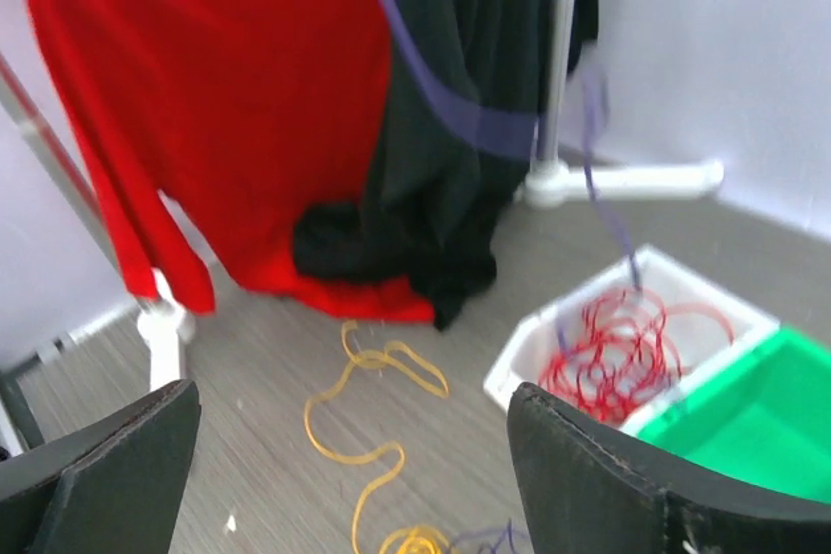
### Panning which way, right or left, would be sensible if you want the green bin at (x=798, y=424) centred in the shot?
Right.

### After mirroring the image top-to-bottom, is the green bin at (x=798, y=424) on the right or left side?
Right.

